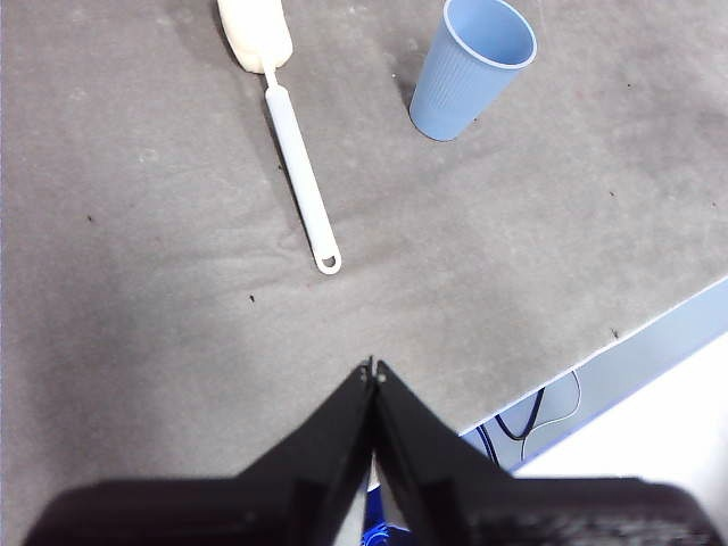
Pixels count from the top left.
my fingertips and the handle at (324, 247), less than 67 centimeters apart? Yes or no?
yes
The blue ribbed cup: nearer than 16 centimeters to the end effector's fingertips? Yes or no?
no
